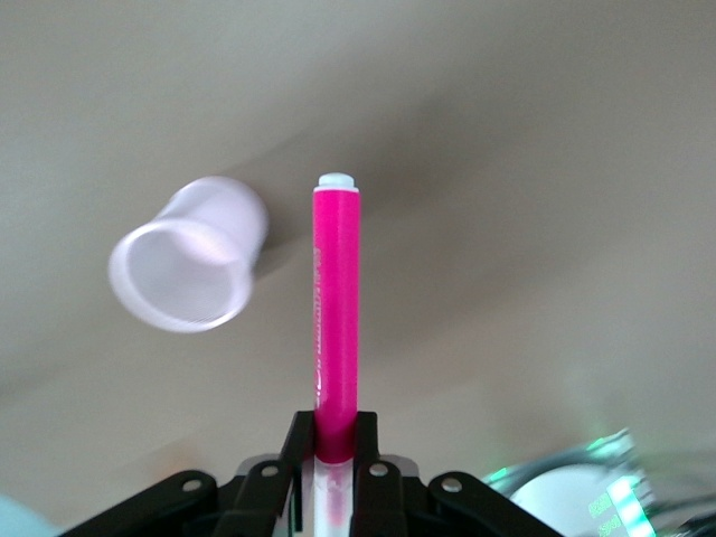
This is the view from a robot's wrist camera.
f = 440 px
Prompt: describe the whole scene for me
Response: a black gripper at the bottom of the view has a pink pen-like marker between its fingers. to the left, a pale, slightly blurry cup lies tipped over on a plain greyish surface. at the lower right there's a blurry round white thing with some green glowing light and dark cables around it.

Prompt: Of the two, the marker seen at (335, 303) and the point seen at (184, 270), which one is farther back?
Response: the point seen at (184, 270)

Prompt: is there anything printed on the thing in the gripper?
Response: yes, there's some faint, light lettering running lengthwise along its side.

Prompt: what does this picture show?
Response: a black robot gripper is holding a bright pink marker upright, with a whitish cup lying on its side on a pale surface nearby.

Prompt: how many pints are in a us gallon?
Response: 8 pints

